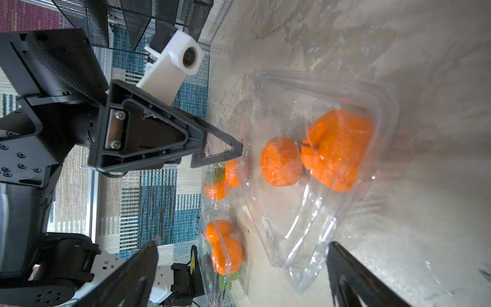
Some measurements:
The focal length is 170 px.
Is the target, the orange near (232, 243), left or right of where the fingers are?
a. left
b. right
a
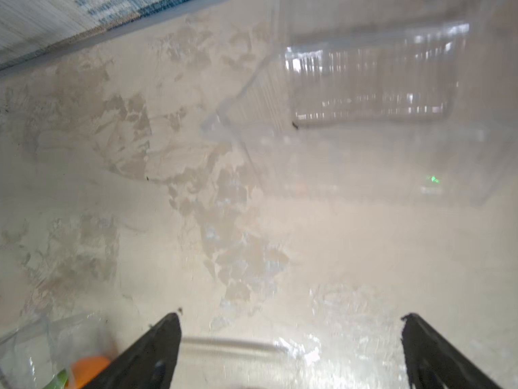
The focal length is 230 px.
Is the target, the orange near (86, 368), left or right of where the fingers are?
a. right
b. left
b
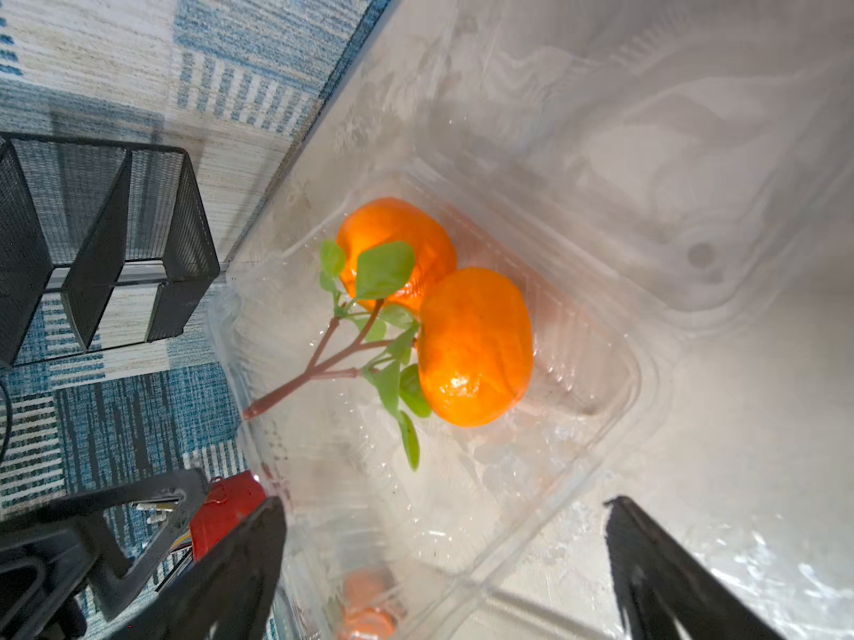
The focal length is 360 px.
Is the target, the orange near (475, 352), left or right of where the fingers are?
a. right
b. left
a
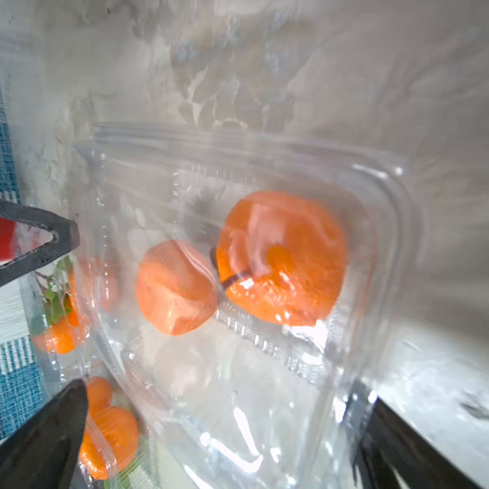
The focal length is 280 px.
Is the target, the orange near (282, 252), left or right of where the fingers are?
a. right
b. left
a
